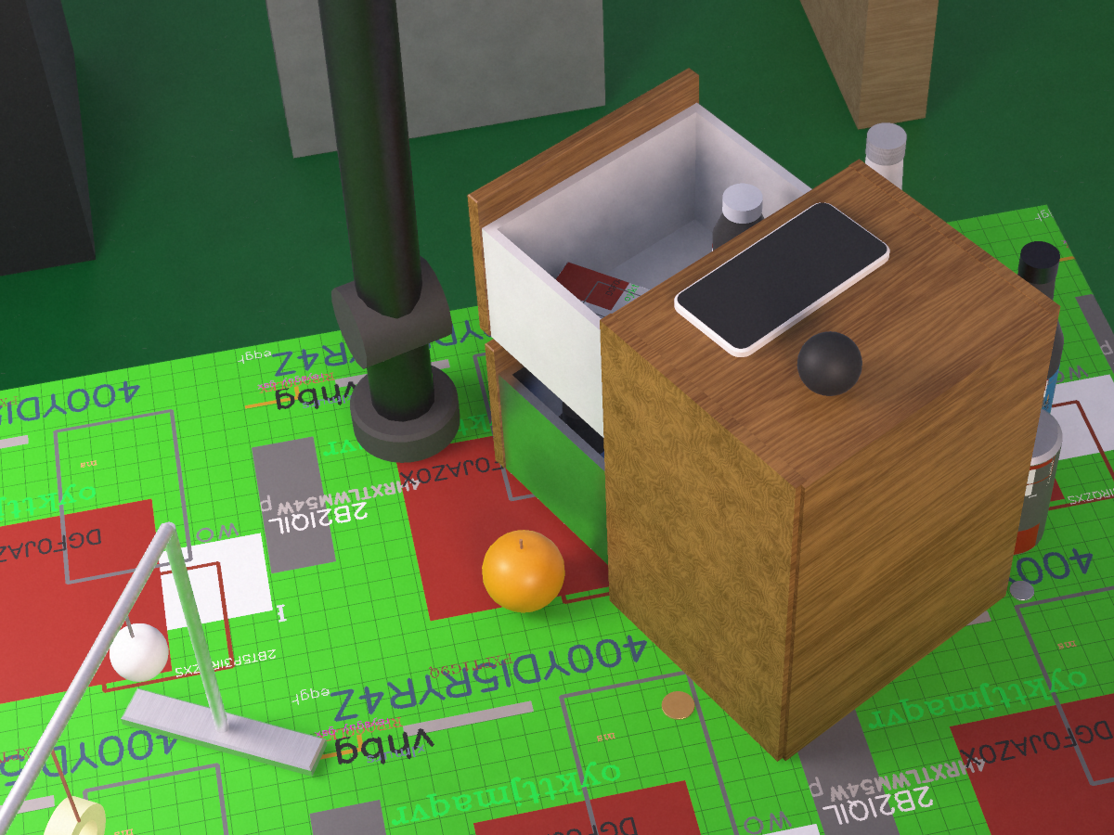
the phone near (781, 279) z distance from camera (feet):
5.2
depth reading for the point at (966, 403) (feet):
5.1
distance camera to the coin near (1021, 590) (feet):
5.9
